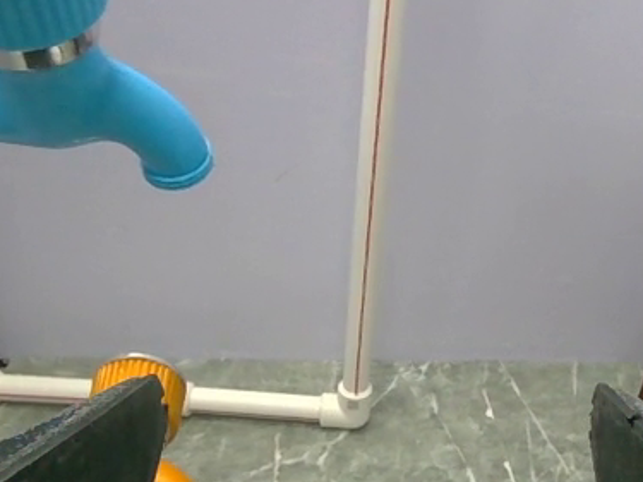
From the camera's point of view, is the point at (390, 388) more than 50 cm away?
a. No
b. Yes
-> b. Yes
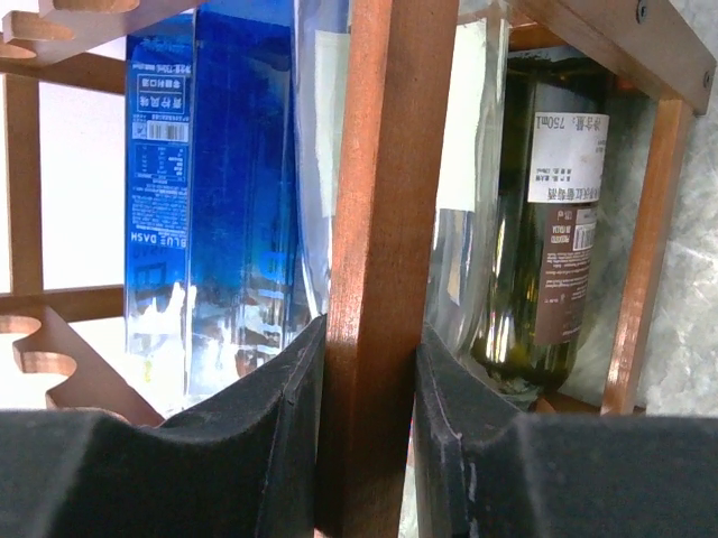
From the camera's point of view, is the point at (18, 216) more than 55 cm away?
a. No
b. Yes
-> a. No
